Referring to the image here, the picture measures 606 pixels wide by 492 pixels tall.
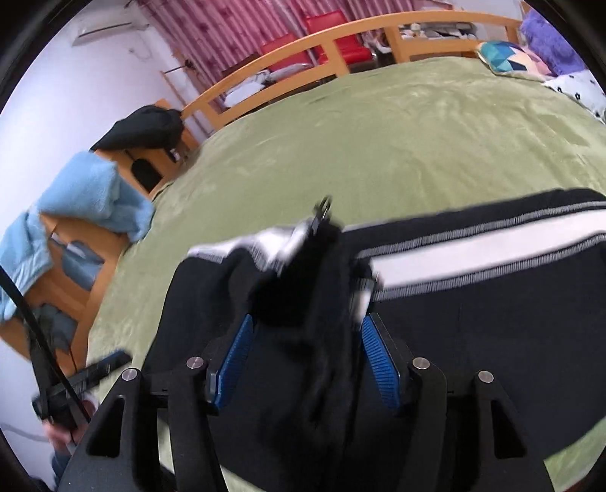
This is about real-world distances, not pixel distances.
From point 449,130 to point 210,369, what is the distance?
1.543 ft

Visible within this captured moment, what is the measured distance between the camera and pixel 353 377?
14.9 cm

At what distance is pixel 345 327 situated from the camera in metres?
0.168

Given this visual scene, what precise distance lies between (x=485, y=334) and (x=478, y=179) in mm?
214

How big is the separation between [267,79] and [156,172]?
1266 mm

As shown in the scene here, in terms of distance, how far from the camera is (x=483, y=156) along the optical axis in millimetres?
255

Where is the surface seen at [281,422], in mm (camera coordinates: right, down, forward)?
(-17, 133, 139)

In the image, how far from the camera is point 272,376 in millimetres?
167

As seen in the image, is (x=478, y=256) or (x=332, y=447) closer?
(x=332, y=447)

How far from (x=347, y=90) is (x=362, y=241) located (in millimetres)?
710

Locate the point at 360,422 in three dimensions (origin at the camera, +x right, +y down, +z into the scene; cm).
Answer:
(4.1, 12.4, 12.7)

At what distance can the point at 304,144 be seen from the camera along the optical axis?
1.676ft

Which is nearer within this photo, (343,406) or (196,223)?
(343,406)

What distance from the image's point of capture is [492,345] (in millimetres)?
118

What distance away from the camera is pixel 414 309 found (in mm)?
172

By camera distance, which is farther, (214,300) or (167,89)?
(167,89)

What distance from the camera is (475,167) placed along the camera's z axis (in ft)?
0.825
